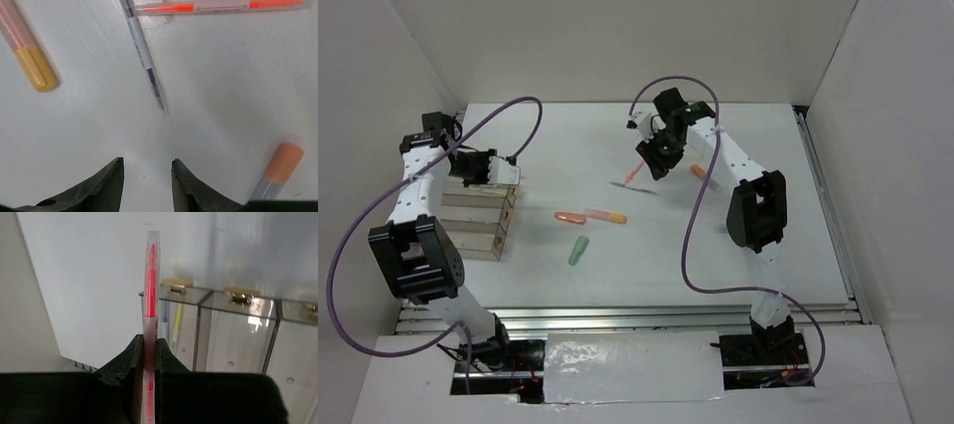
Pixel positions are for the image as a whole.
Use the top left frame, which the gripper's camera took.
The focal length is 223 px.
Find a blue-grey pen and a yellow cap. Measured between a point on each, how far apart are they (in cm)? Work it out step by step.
Blue-grey pen: at (145, 56), depth ≈ 21.7 cm
Yellow cap: at (23, 48), depth ≈ 21.2 cm
Gap in the image plane ≈ 11.8 cm
Depth gap = 21.7 - 21.2 = 0.5 cm
Total distance = √(gap in the image plane² + depth gap²) = √(11.8² + 0.5²) = 11.8 cm
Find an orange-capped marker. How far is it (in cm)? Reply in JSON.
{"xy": [278, 169], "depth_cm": 24.4}
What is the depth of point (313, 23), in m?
0.198
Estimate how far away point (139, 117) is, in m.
0.247
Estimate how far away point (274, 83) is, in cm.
22.2
